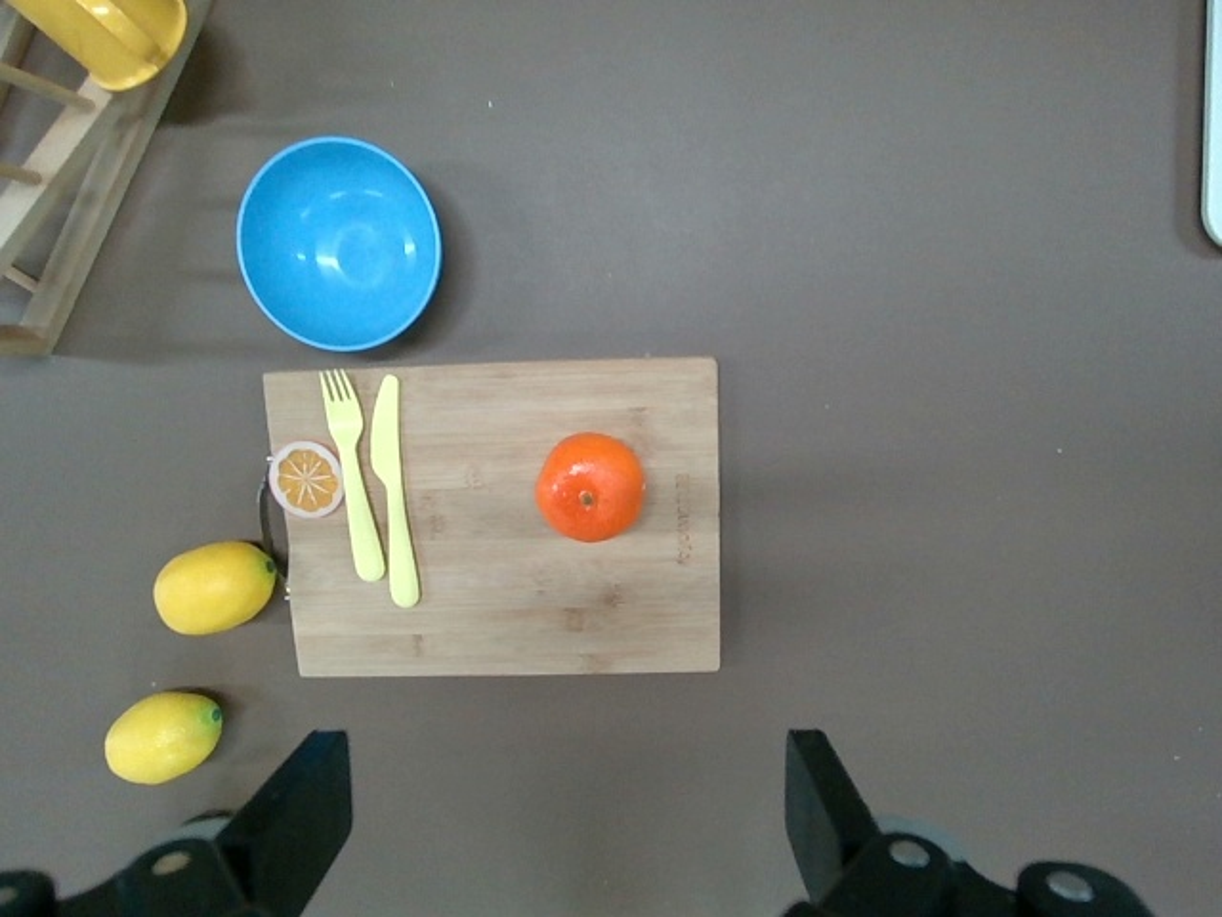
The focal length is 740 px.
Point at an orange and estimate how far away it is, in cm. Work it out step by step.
Position in the image: (592, 478)
Edges: (540, 470), (642, 504)
Size in pixels = √((642 − 540)² + (504 − 470)²) = 108 px
Real size ≈ 7.1 cm
Distance from the camera = focal length × real size / size in pixels = 740 × 7.1 / 108 = 48.6 cm
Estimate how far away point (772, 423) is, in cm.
54.2
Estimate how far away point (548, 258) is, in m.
0.53
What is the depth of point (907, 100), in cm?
50.2
